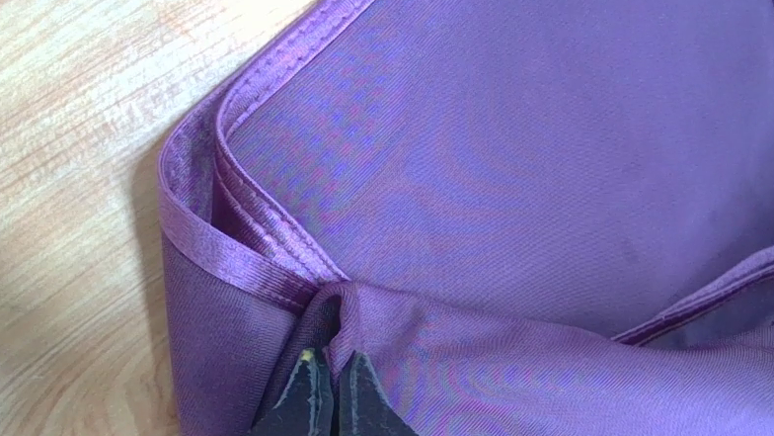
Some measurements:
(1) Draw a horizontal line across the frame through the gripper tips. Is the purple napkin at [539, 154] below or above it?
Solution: above
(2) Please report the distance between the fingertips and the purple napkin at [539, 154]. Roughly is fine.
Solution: 84 millimeters
